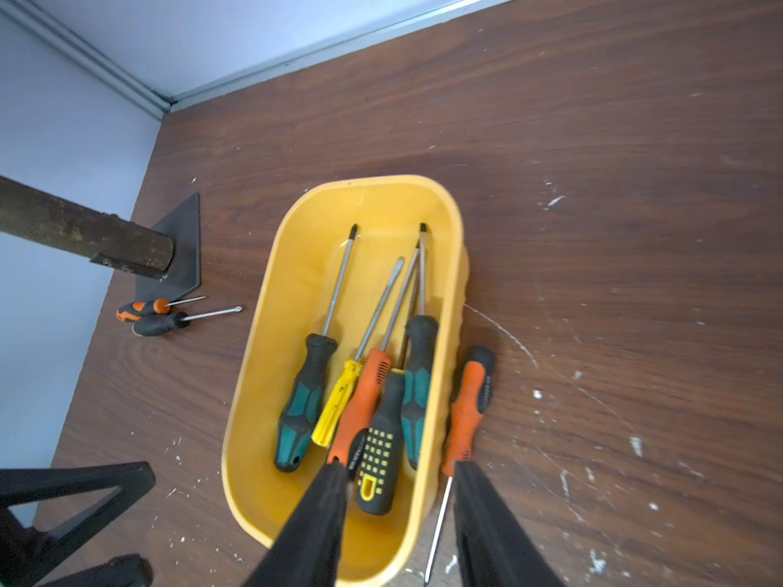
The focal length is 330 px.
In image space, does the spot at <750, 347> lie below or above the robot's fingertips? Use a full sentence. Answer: In the image, the spot at <750, 347> is above the robot's fingertips.
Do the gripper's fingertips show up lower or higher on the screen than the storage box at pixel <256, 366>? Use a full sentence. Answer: In the frame, the gripper's fingertips appear lower than the storage box at pixel <256, 366>.
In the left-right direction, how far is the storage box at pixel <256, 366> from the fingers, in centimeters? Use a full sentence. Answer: Compared with the fingertips, the storage box at pixel <256, 366> sits off to the side by 10.8 cm left.
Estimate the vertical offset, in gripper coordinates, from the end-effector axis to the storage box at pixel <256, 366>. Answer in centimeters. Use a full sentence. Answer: The gripper's vertical error to the storage box at pixel <256, 366>, expressed in its own frame, is 8.4 cm down.
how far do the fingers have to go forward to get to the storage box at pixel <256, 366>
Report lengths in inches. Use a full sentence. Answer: Along the gripper's pointing direction, the storage box at pixel <256, 366> lies ahead of the fingertips by 6.2 in.
